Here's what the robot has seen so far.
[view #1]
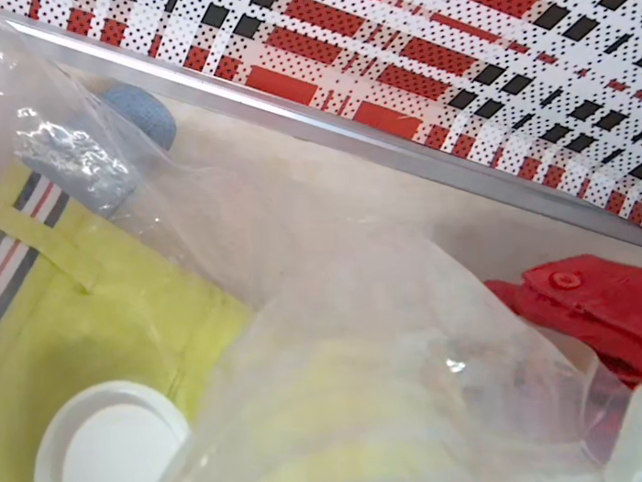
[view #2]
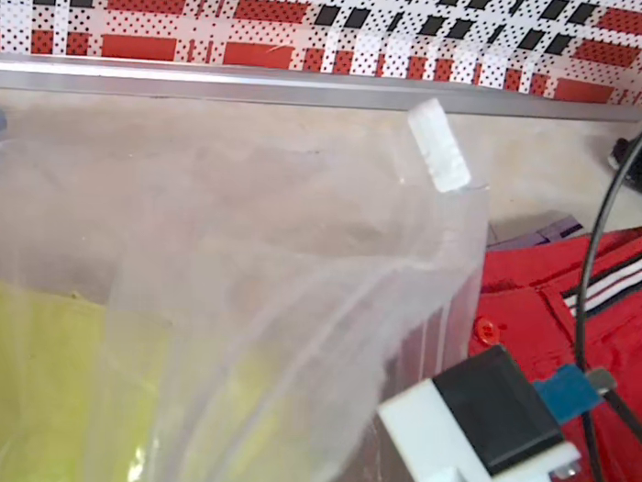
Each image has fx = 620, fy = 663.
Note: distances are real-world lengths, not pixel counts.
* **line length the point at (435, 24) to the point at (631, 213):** 225 mm.
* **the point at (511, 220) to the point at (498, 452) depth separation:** 344 mm.
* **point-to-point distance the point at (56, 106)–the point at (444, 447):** 345 mm.
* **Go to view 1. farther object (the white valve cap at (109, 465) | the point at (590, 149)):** The point at (590, 149).
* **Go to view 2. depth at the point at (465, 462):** 220 mm.
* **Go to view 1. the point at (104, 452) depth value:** 199 mm.
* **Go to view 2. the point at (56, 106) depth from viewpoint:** 426 mm.
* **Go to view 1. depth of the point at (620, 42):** 603 mm.
